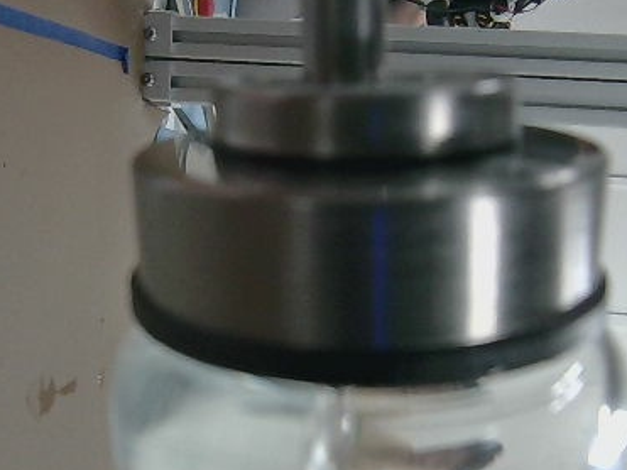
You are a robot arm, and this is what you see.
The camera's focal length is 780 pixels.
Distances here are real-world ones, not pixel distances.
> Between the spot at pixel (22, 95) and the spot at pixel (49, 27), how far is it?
~4.9 centimetres
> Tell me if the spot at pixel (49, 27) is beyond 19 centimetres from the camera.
yes
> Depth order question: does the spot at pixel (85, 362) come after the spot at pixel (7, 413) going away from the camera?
yes
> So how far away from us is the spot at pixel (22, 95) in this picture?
~41.0 centimetres
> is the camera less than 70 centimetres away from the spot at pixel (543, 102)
yes
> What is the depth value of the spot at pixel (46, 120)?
~43.8 centimetres
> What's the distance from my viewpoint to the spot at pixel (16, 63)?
~40.0 centimetres
